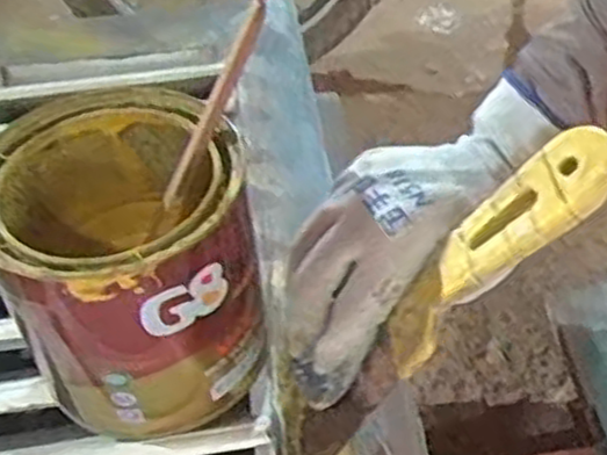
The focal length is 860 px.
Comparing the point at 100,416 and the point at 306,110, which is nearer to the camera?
the point at 100,416

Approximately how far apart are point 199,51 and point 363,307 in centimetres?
33.0

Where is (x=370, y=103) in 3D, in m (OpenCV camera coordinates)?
(0.107, -0.196, 1.355)

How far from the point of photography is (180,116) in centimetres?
38.2

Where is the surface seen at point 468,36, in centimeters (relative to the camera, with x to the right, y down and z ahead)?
(28.8, -33.4, 148.6)

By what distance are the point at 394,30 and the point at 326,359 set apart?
46.27 inches

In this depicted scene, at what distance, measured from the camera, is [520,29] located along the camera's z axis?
1.452 m

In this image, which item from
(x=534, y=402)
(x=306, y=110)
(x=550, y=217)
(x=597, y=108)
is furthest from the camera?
(x=534, y=402)

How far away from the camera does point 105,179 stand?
1.395ft

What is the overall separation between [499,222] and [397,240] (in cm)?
4.3

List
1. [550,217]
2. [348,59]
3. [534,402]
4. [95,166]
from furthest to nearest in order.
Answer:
[348,59]
[534,402]
[95,166]
[550,217]

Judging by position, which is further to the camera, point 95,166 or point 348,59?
point 348,59

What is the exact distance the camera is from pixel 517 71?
1.232 ft

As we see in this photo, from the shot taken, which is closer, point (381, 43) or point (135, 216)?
point (135, 216)

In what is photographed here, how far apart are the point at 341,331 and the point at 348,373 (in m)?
0.020

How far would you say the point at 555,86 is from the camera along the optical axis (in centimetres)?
36.3

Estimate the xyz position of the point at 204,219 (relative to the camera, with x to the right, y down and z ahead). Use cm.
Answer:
(-3.8, -0.3, 33.7)

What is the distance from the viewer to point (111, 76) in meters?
0.614

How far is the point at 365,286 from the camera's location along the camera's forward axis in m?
0.359

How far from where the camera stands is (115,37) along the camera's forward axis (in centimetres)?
63.9

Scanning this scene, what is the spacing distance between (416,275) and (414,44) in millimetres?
1174

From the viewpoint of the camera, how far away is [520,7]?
1519 mm

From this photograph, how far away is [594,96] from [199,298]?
7.27 inches
